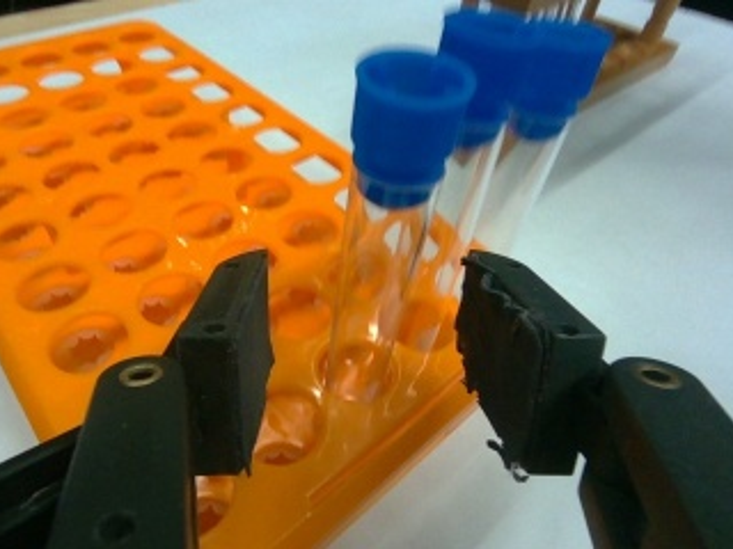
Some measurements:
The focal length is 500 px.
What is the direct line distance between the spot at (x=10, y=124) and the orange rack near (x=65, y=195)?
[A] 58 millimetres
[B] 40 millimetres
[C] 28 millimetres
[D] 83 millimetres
A
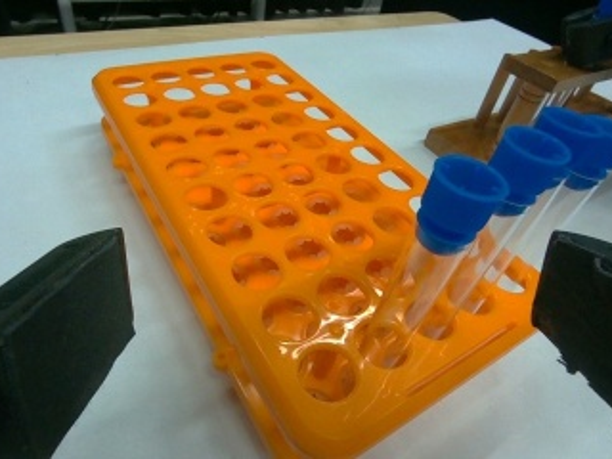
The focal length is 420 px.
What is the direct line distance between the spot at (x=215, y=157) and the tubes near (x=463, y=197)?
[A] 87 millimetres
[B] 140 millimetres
B
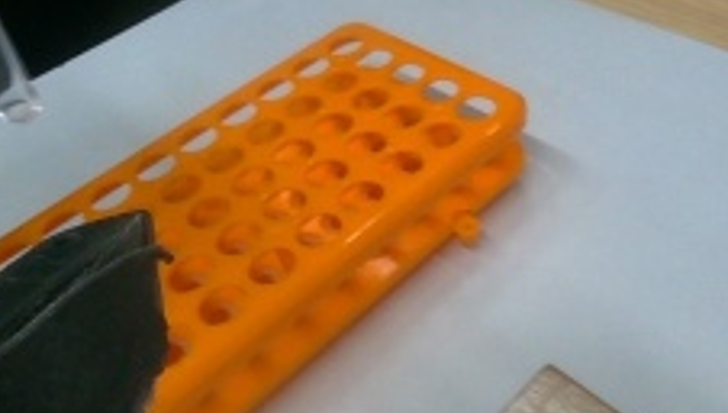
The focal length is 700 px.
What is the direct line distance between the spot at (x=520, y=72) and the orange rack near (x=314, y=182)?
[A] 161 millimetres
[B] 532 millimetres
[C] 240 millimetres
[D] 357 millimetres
A
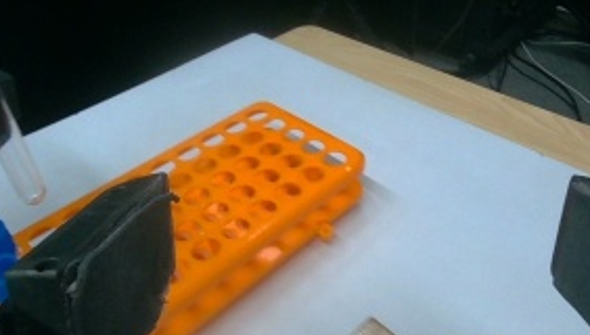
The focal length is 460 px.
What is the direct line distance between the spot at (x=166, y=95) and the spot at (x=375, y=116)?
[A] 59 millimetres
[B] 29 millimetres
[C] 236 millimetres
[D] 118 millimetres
C
